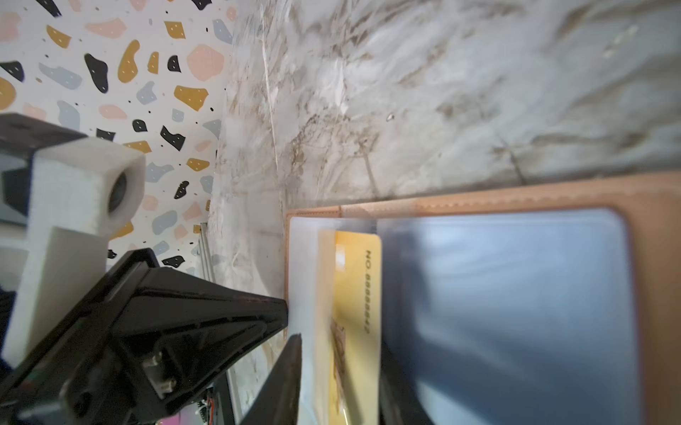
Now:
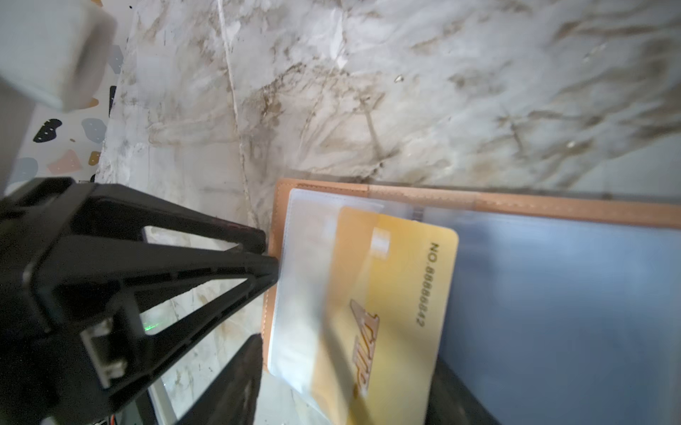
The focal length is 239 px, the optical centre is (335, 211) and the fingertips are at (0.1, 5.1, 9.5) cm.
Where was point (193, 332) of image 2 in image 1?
[221, 363]
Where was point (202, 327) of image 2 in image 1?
[227, 359]
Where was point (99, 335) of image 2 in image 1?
[152, 365]
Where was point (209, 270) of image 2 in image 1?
[226, 319]
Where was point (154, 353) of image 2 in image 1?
[195, 376]
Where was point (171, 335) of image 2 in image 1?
[207, 364]
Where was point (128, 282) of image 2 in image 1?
[166, 332]
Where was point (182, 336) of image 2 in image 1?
[213, 366]
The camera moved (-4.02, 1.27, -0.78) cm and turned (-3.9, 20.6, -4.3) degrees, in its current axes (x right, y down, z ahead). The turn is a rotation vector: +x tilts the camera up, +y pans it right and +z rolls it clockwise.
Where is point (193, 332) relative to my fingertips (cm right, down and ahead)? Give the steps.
Same point in image 1: (221, 363)
Lens distortion: small
Without the rotation = (221, 363) rotated by (3.9, -20.6, 4.3) degrees = (81, 368)
Shift in x = 81 - 193 = -112 px
Pixels from centre = 81 - 335 = -254 px
Depth = (focal length · move right - pixels from centre · move ahead) / shift = (239 · (-4.02) - (-254) · (-0.78)) / (-112) = (-960.78 - 198.12) / (-112) = -1158.9 / (-112) = 10.3 cm
Right of the camera ≈ -6.1 cm
Down from the camera ≈ 4.9 cm
Offset = (right, down, depth) - fingertips = (-6.1, 4.9, 10.3) - (0.1, 5.1, 9.5) = (-6.2, -0.2, 0.8) cm
Between the fingers? no
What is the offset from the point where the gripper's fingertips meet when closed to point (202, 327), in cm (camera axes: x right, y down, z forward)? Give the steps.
Same point in image 1: (227, 359)
Lens distortion: small
Without the rotation = (227, 359) rotated by (3.9, -20.6, 4.3) degrees = (91, 362)
Shift in x = 91 - 202 = -111 px
Pixels from centre = 91 - 335 = -244 px
Depth = (focal length · move right - pixels from centre · move ahead) / shift = (239 · (-4.02) - (-244) · (-0.78)) / (-111) = (-960.78 - 190.32) / (-111) = -1151.1 / (-111) = 10.4 cm
Right of the camera ≈ -5.8 cm
Down from the camera ≈ 4.8 cm
Offset = (right, down, depth) - fingertips = (-5.8, 4.8, 10.4) - (0.1, 5.1, 9.5) = (-5.9, -0.3, 0.9) cm
Between the fingers? no
